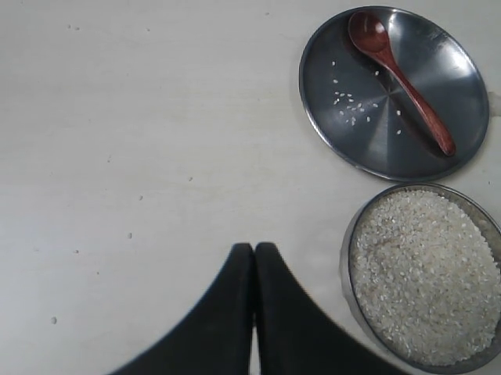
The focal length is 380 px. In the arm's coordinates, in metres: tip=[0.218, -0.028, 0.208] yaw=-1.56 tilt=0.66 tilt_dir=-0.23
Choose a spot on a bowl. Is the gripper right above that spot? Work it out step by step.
Bowl: at (489, 230)
Where the gripper would land: (203, 278)
Gap right in the image ≈ 0.230 m
Gap up in the image ≈ 0.040 m
Image right, in the arm's axes = (cos(yaw), sin(yaw)) = (cos(-1.56), sin(-1.56)) = (0.011, -1.000)
Image up, in the arm's axes = (-sin(yaw), cos(yaw)) = (1.000, 0.011)
Move = gap right × image right + gap up × image up = 0.230 × (0.011, -1.000) + 0.040 × (1.000, 0.011) = (0.043, -0.230) m
New position = tip + move = (0.218, -0.028) + (0.043, -0.230) = (0.261, -0.258) m
Distance to move = √(0.043² + (-0.230)²) = 0.234 m
Lined up (within 0.02 m)? 0.234 ≥ 0.02, so no
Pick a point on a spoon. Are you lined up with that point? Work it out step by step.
Spoon: at (368, 33)
Where the gripper would land: (203, 278)
Gap right in the image ≈ 0.173 m
Gap up in the image ≈ 0.262 m
Image right, in the arm's axes = (cos(yaw), sin(yaw)) = (cos(-1.56), sin(-1.56)) = (0.011, -1.000)
Image up, in the arm's axes = (-sin(yaw), cos(yaw)) = (1.000, 0.011)
Move = gap right × image right + gap up × image up = 0.173 × (0.011, -1.000) + 0.262 × (1.000, 0.011) = (0.264, -0.170) m
New position = tip + move = (0.218, -0.028) + (0.264, -0.170) = (0.482, -0.198) m
Distance to move = √(0.264² + (-0.170)²) = 0.314 m
Lined up (within 0.02 m)? 0.314 ≥ 0.02, so no
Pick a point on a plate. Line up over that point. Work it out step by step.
Plate: at (358, 108)
Where the gripper would land: (203, 278)
Gap right in the image ≈ 0.157 m
Gap up in the image ≈ 0.171 m
Image right, in the arm's axes = (cos(yaw), sin(yaw)) = (cos(-1.56), sin(-1.56)) = (0.011, -1.000)
Image up, in the arm's axes = (-sin(yaw), cos(yaw)) = (1.000, 0.011)
Move = gap right × image right + gap up × image up = 0.157 × (0.011, -1.000) + 0.171 × (1.000, 0.011) = (0.173, -0.155) m
New position = tip + move = (0.218, -0.028) + (0.173, -0.155) = (0.391, -0.183) m
Distance to move = √(0.173² + (-0.155)²) = 0.232 m
Lined up to begin with (within 0.02 m)? 0.232 ≥ 0.02, so no
